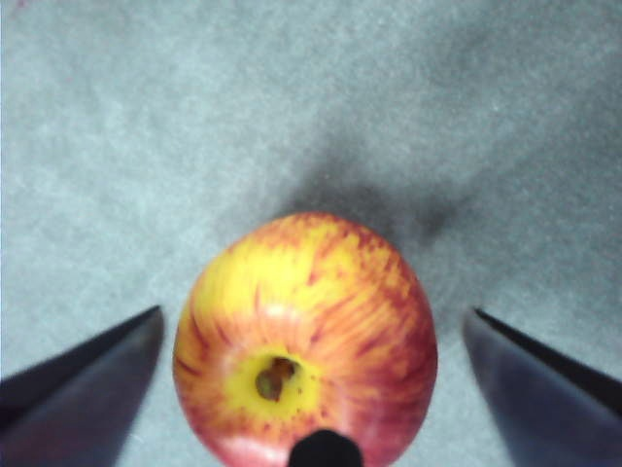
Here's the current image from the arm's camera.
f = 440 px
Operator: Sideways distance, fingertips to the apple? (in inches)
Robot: Left 0.1 inches
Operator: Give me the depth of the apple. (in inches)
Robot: Roughly 4.0 inches
